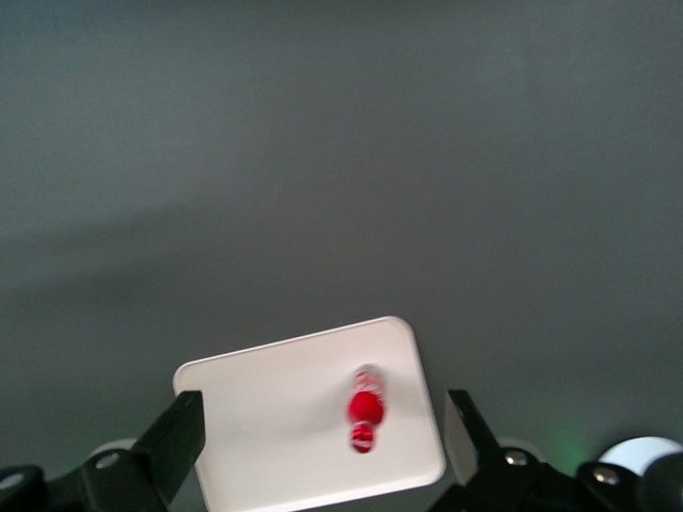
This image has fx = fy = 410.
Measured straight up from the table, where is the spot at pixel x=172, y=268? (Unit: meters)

Its height is 0.000 m.

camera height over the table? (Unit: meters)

It's 0.604 m up.

